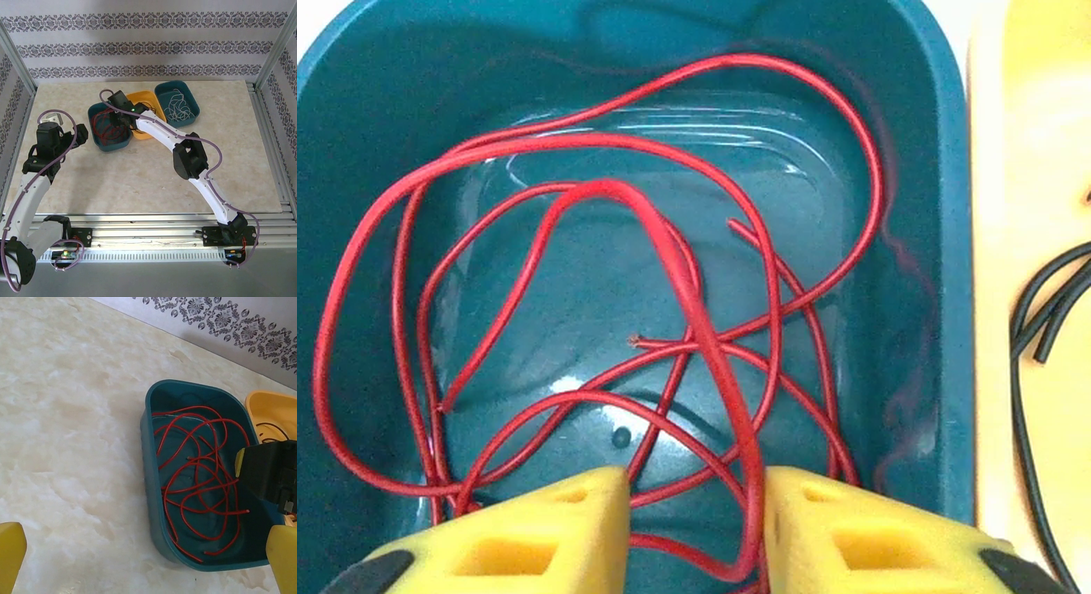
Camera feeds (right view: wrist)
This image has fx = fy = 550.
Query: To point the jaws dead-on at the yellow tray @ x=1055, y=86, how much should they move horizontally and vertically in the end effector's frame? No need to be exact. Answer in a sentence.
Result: The offset is 11 centimetres right and 6 centimetres up.
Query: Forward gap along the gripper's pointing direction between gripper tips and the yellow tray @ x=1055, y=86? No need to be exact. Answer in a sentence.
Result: It's 10 centimetres.
